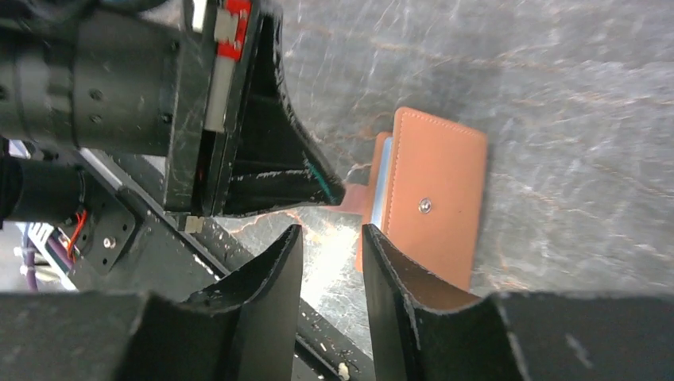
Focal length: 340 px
the spot at [139, 61] z-depth (m):
0.122
camera range to the spot at [317, 357] (m):
0.264
z offset the spot at [98, 269] from the spot at [223, 293] (m):
0.263
the spot at [116, 233] camera depth (m):
0.333
est. distance the spot at [332, 181] to the spot at [223, 293] (m):
0.130
the spot at [66, 167] camera depth (m):
0.351
the spot at [332, 181] depth (from camera) (m):
0.200
